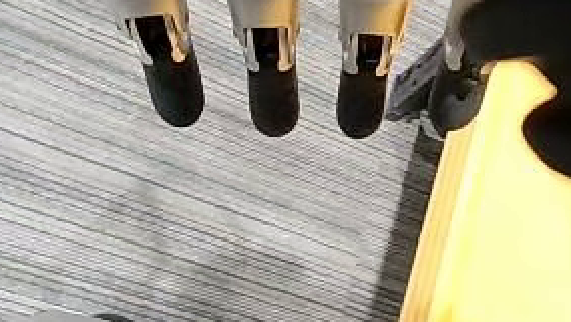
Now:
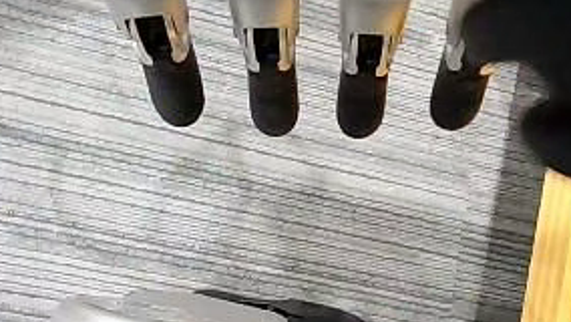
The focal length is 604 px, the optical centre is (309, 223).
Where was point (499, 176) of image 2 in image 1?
[389, 236]
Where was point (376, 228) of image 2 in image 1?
[267, 274]
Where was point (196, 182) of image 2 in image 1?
[84, 206]
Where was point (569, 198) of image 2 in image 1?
[439, 259]
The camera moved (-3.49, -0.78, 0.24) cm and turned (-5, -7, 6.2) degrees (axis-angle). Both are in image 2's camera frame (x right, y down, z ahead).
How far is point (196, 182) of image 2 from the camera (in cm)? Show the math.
In image 1: (84, 206)
Lens distortion: small
Corrected for the turn = (84, 206) rotated by (5, 7, -6.2) degrees = (161, 174)
Parallax in x = 161 - 196 = -35 px
Pixels from centre = 161 - 309 = -148 px
Depth = (focal length · move right - pixels from centre · move ahead) / parallax = (604 · (-3.49) - (-148) · 0.24) / (-35) = (-2107.96 - (-35.52)) / (-35) = -2072.44 / (-35) = 59.2 cm
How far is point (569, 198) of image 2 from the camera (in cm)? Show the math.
In image 1: (439, 259)
Lens distortion: small
Corrected for the turn = (439, 259) rotated by (5, 7, -6.2) degrees = (519, 188)
Parallax in x = 519 - 569 = -50 px
Pixels from centre = 519 - 309 = 210 px
Depth = (focal length · move right - pixels from centre · move ahead) / parallax = (604 · (-3.49) - 210 · 0.24) / (-50) = (-2107.96 - 50.4) / (-50) = -2158.36 / (-50) = 43.2 cm
